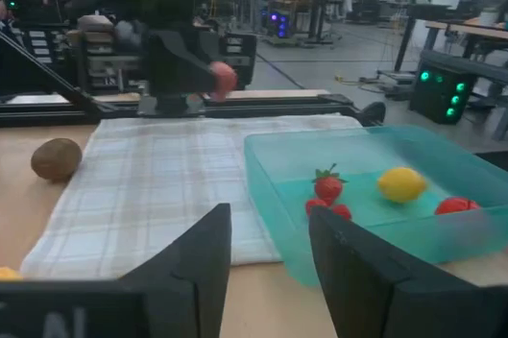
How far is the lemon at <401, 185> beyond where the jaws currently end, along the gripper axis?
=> 24.0 centimetres
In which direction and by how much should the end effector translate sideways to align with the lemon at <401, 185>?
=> 18.0 centimetres right
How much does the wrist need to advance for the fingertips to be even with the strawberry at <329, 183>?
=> 24.5 centimetres
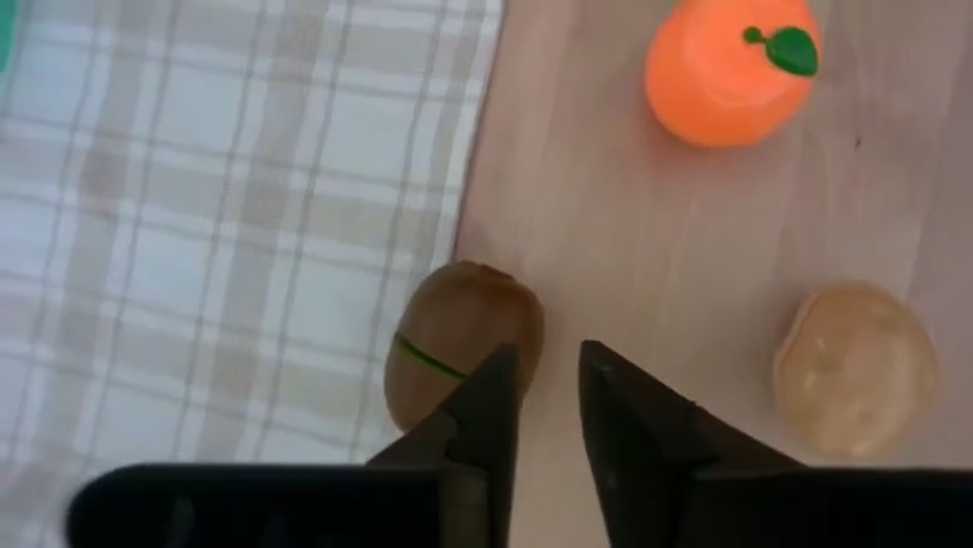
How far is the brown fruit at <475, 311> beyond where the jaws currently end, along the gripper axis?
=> 4.5 centimetres
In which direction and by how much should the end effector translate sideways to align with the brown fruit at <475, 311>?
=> 1.5 centimetres left
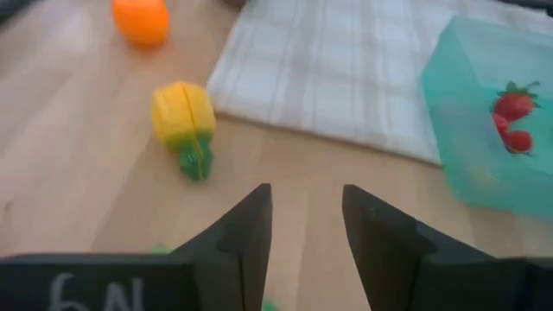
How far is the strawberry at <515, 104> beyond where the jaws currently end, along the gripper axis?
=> 19.4 centimetres
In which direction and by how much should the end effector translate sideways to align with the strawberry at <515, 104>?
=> 24.1 centimetres right
